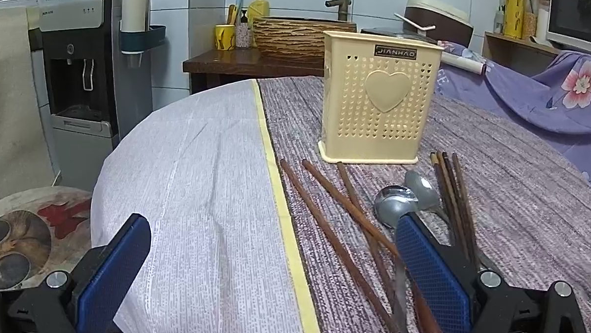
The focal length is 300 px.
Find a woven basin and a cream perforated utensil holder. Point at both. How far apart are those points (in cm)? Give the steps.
Woven basin: pixel (294, 39), depth ≈ 94.8 cm
Cream perforated utensil holder: pixel (379, 81), depth ≈ 32.8 cm
Gap across the image ≈ 23.6 cm
Depth gap = 94.8 - 32.8 = 62.0 cm
Total distance = sqrt(gap across the image^2 + depth gap^2) = sqrt(23.6^2 + 62.0^2) = 66.3 cm
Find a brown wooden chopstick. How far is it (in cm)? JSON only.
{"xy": [319, 217], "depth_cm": 26.7}
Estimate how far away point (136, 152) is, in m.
0.375
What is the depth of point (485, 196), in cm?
29.1
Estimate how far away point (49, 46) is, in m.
0.807
